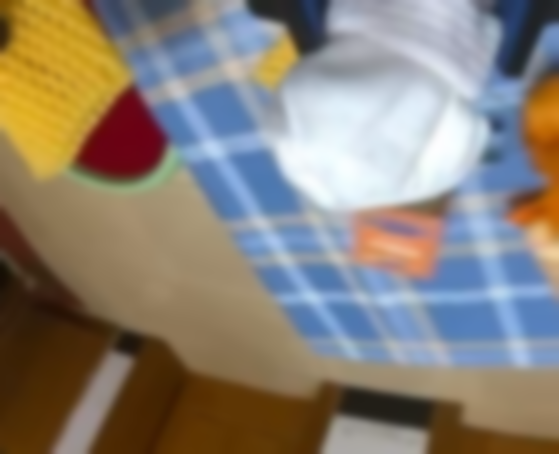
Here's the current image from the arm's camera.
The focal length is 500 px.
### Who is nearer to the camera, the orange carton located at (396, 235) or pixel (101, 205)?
the orange carton located at (396, 235)

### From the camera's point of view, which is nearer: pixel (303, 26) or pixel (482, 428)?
pixel (303, 26)

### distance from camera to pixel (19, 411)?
roughly 2141 mm

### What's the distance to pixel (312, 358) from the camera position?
roughly 1787 mm

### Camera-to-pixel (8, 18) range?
roughly 183 mm

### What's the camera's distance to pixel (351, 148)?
roughly 99 mm

